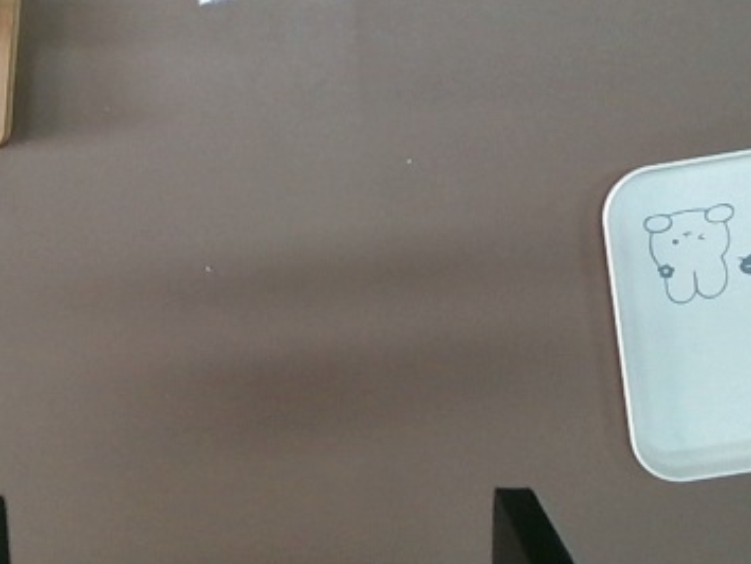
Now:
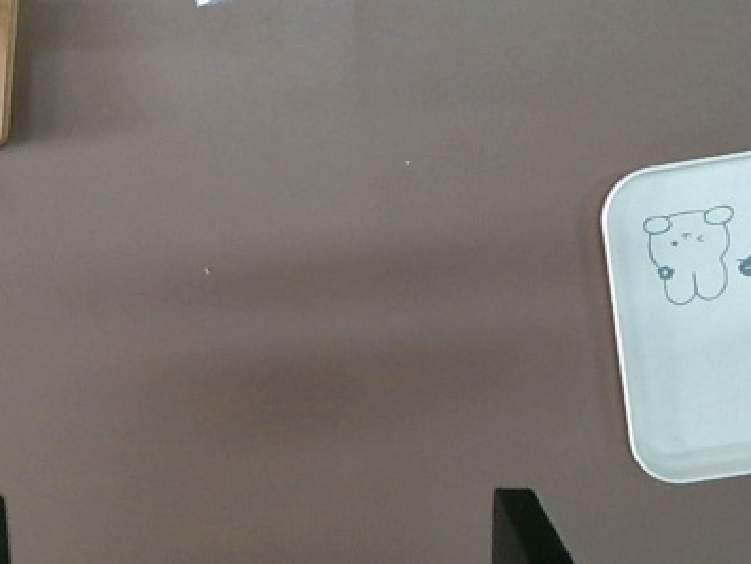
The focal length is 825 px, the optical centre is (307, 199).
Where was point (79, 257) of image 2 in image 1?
[81, 255]
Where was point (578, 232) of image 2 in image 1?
[579, 230]
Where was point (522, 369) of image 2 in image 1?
[523, 368]
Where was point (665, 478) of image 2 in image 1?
[665, 476]
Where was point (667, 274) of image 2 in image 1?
[668, 272]
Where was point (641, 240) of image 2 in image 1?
[642, 239]
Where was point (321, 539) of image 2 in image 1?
[322, 537]
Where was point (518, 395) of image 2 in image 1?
[519, 393]
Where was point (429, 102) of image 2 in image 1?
[430, 101]
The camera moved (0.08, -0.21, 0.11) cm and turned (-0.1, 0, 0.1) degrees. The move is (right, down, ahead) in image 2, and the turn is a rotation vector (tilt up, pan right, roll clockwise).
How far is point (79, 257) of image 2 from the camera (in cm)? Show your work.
Same point in image 1: (81, 255)
Lens distortion: small
Corrected for the turn = (81, 255) rotated by (0.1, 0, -0.1) degrees = (81, 254)
Shift in y = 254 − 257 = -3 px, too small to triangulate
Depth by eye ≈ 55.5 cm
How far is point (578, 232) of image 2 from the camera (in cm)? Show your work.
Same point in image 1: (579, 230)
Lens distortion: small
Corrected for the turn = (579, 230) rotated by (0.1, 0, -0.1) degrees = (579, 228)
Shift in y = 228 − 232 = -4 px, too small to triangulate
Depth by eye ≈ 54.3 cm
